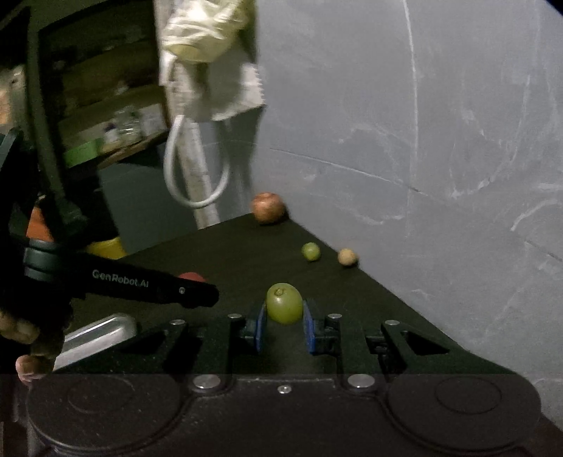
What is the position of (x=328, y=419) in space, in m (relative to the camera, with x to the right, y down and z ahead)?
(0.008, 0.035, 0.043)

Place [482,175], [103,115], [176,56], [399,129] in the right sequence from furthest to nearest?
1. [103,115]
2. [176,56]
3. [399,129]
4. [482,175]

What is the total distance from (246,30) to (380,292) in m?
0.541

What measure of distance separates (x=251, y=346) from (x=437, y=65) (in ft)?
0.804

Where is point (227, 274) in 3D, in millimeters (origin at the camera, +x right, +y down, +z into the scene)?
(-90, 50, 396)

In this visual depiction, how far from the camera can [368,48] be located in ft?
0.686

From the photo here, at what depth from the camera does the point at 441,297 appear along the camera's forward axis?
248 millimetres

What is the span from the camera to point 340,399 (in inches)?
1.92

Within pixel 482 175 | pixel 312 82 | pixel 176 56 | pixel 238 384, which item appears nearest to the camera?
pixel 238 384

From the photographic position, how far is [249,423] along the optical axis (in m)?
0.042

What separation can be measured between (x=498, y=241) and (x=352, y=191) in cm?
20.1

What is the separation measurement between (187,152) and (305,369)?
0.681 m

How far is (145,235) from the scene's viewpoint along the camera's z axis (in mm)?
1085

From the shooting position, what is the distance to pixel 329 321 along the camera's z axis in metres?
0.102

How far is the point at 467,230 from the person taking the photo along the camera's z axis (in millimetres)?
198

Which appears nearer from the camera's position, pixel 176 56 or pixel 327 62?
pixel 327 62

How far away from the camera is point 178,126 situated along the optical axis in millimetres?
541

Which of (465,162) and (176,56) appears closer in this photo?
(465,162)

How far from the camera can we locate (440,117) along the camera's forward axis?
0.181 m

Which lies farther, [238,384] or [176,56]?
[176,56]

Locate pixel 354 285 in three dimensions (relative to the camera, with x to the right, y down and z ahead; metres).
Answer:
(0.092, 0.059, 0.342)

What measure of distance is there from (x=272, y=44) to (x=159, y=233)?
992 mm

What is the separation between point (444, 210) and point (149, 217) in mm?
1143
